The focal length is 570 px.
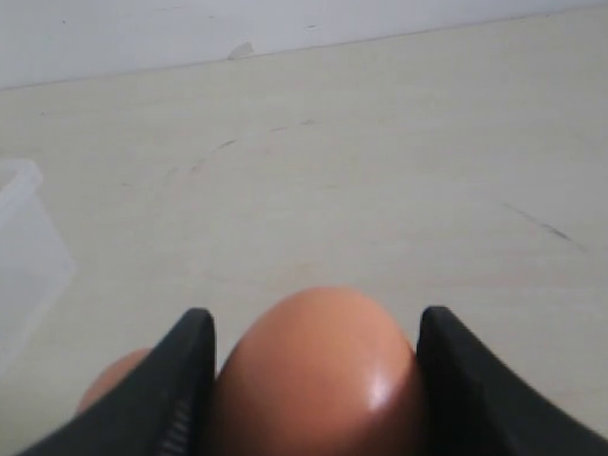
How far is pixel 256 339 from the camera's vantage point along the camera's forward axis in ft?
0.34

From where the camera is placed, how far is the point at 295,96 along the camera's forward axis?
1.213 feet

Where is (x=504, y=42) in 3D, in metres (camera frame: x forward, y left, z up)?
(0.365, -0.130, 0.120)

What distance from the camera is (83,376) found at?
0.23 metres

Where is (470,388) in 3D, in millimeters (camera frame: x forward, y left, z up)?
(88, -25, -24)

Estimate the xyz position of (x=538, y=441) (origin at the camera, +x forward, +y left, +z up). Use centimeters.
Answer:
(7.3, -2.9, -2.6)

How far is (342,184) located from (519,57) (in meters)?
0.15

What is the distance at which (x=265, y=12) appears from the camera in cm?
40.6

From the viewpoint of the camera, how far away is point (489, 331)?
205 mm

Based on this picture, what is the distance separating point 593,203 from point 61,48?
0.39m

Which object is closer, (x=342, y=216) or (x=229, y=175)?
(x=342, y=216)

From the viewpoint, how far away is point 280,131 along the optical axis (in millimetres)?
340

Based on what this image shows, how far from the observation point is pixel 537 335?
0.20 m

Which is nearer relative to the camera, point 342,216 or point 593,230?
point 593,230

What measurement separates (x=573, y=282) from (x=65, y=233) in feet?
0.80

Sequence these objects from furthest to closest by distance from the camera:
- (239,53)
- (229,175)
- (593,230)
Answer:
(239,53) > (229,175) > (593,230)

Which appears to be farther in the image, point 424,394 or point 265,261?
point 265,261

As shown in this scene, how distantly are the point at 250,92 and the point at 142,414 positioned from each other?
32.7 cm

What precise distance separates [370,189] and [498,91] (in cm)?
10.7

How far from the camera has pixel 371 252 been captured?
0.25 meters

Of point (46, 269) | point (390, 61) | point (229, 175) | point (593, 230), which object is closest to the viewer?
point (593, 230)

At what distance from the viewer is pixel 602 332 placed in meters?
0.20

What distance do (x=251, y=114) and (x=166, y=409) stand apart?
0.29 m
